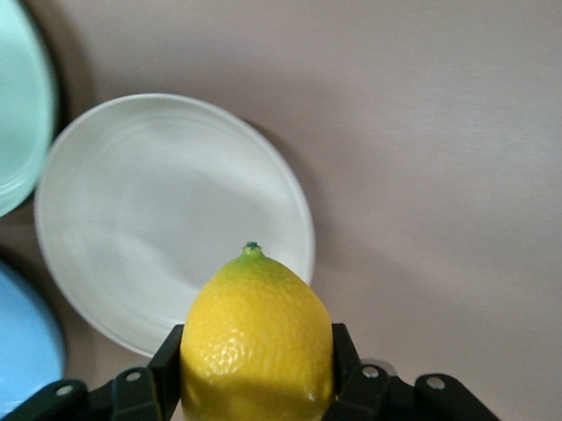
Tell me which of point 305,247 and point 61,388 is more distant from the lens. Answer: point 305,247
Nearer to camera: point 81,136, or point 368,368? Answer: point 368,368
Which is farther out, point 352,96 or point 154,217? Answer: point 154,217
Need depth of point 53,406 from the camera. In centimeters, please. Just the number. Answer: 9.5
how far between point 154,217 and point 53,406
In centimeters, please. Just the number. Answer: 15.6
